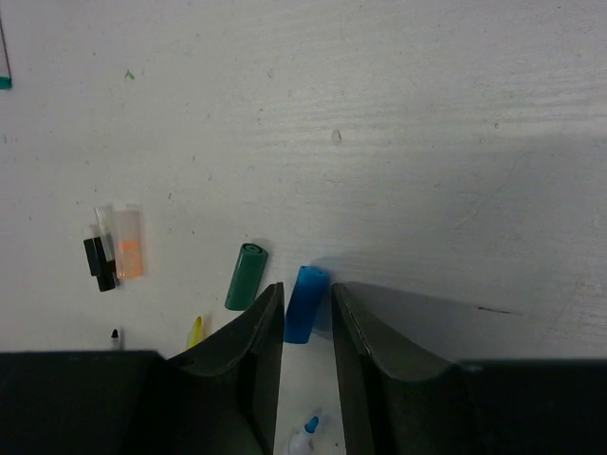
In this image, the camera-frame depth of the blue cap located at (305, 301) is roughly 15.0 centimetres.
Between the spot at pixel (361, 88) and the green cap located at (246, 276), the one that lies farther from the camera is the green cap located at (246, 276).
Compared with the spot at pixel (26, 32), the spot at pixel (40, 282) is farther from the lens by 4.2 centimetres.
